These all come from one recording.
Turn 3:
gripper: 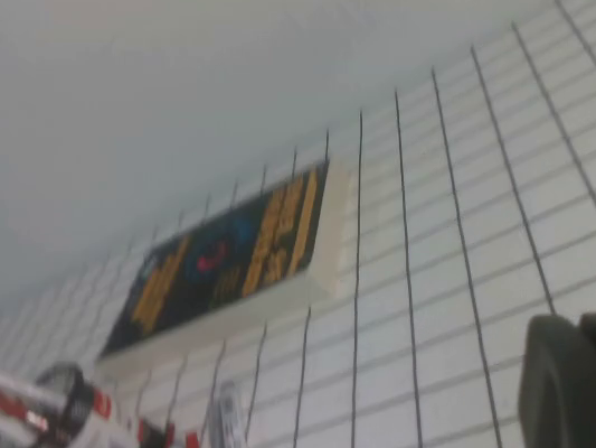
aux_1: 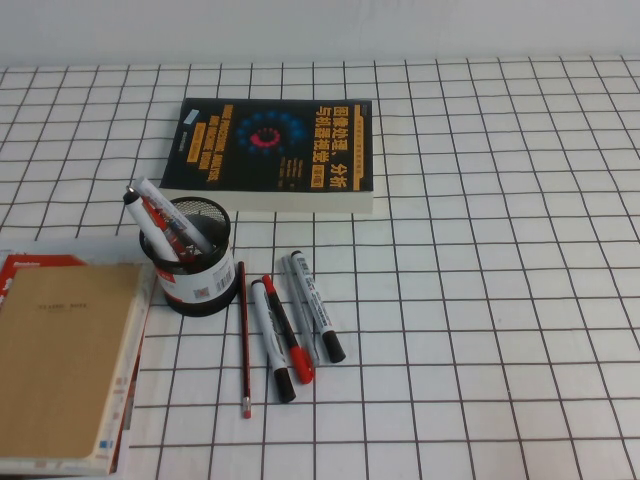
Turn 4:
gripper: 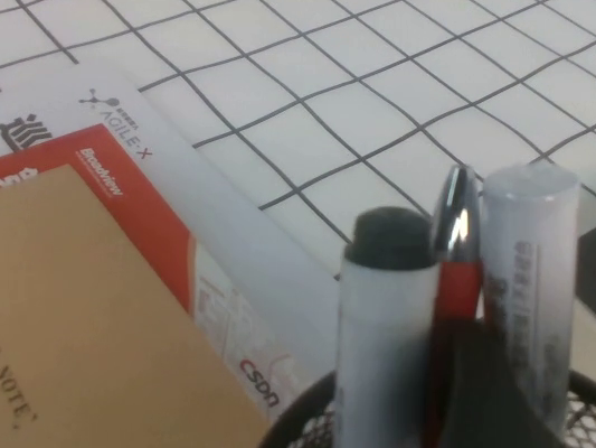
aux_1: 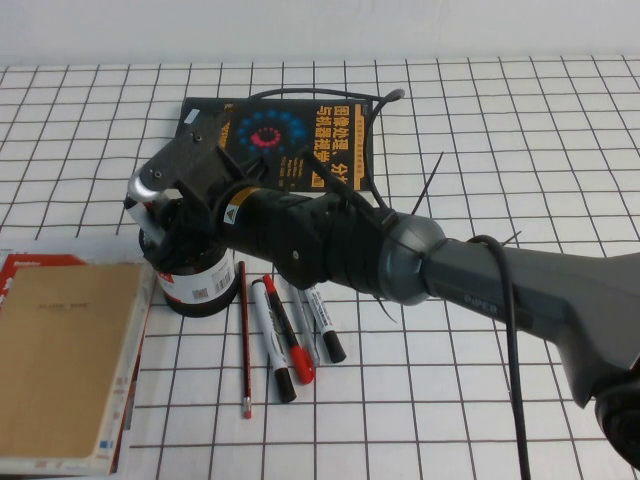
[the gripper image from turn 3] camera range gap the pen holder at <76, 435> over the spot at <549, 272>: 6 centimetres
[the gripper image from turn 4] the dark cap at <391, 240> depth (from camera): 11 centimetres
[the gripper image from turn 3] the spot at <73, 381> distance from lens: 51 centimetres
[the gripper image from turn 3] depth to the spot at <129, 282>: 80 centimetres
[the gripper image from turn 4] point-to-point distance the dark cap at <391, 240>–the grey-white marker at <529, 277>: 2 centimetres
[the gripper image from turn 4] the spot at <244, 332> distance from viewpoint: 22 centimetres
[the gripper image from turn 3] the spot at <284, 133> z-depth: 77 centimetres
